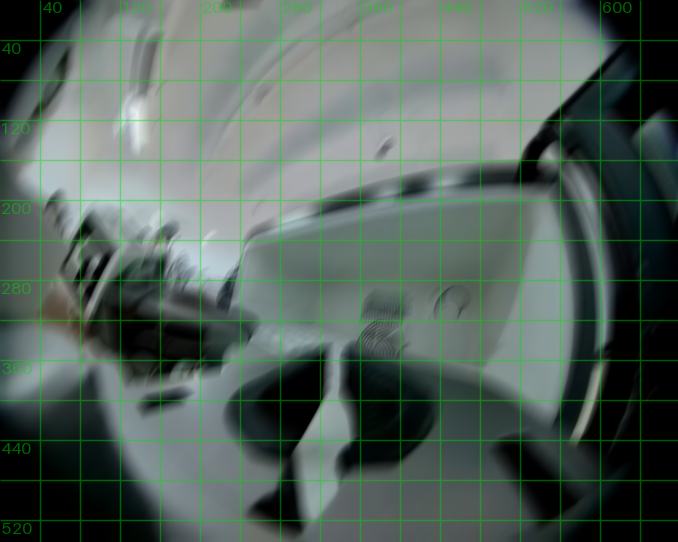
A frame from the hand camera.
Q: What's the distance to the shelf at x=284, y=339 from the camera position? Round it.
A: 10 inches
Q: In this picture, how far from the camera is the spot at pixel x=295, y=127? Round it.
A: 76 inches
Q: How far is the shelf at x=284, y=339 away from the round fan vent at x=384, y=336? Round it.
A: 7 inches
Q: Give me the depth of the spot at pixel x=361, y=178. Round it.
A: 106 inches
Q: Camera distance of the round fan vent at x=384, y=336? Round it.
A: 11 inches
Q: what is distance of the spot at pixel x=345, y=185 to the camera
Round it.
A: 115 inches
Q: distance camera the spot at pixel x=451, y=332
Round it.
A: 9 inches
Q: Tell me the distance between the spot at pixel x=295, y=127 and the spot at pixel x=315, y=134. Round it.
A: 13 inches
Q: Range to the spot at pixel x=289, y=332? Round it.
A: 12 inches
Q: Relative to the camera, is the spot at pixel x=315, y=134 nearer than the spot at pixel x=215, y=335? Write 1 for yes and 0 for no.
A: 0
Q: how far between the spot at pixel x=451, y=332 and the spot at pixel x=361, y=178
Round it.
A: 120 inches
